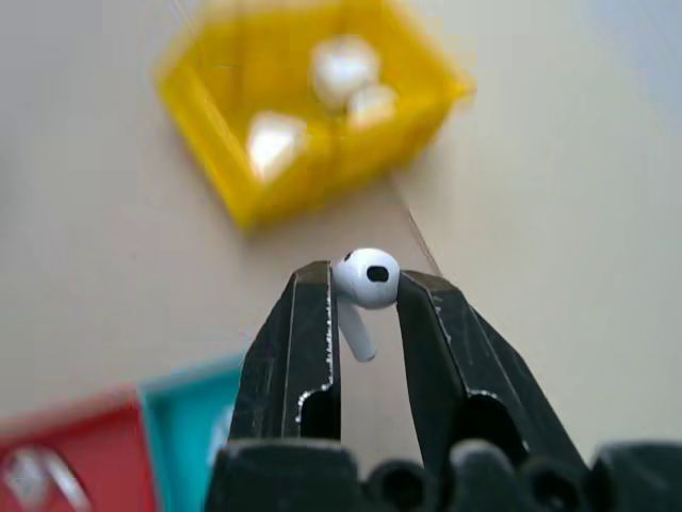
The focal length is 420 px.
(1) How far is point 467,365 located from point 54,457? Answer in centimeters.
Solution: 19.8 cm
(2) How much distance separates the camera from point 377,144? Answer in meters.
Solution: 0.263 m
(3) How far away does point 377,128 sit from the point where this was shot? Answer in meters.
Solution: 0.245 m
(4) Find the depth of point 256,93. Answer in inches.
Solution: 11.8 in
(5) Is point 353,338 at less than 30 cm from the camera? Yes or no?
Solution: yes
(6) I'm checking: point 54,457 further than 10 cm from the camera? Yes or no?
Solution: yes
